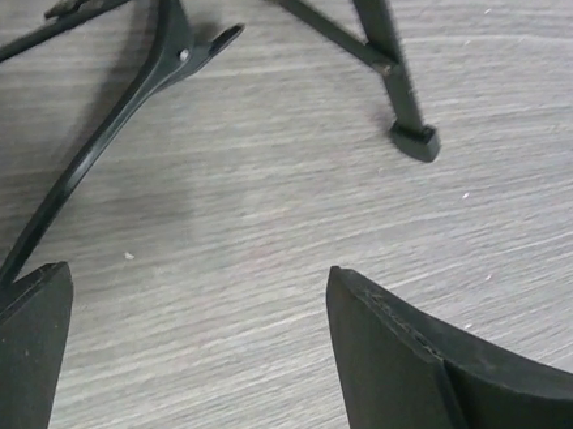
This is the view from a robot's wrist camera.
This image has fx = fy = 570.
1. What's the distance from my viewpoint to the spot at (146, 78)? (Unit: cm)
It's roughly 15.5 cm from the lens.
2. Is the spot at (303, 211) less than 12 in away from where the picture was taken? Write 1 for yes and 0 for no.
1
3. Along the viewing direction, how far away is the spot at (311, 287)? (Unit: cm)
I'd say 21.7 cm.
